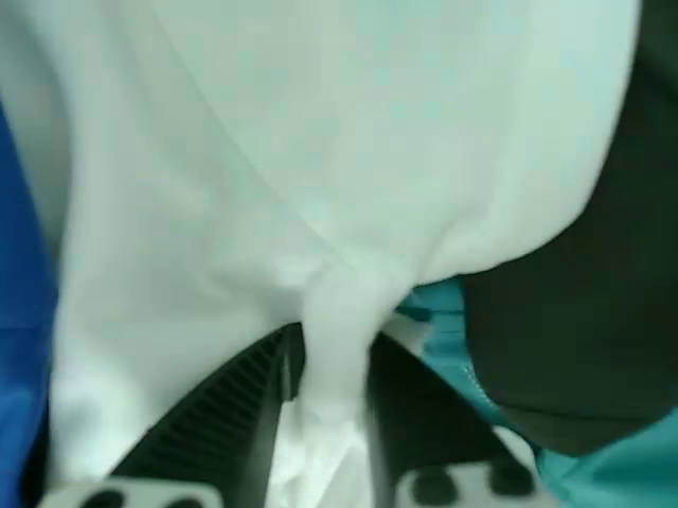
The white shirt @ 319,159 and pixel 232,379 sit about 6 cm from each other.
Pixel 85,89 and pixel 420,236 sit about 10 cm from each other.
Pixel 443,156 and pixel 134,349 sit about 11 cm from each other.
Pixel 425,475 and pixel 557,265 sit about 8 cm from each other.
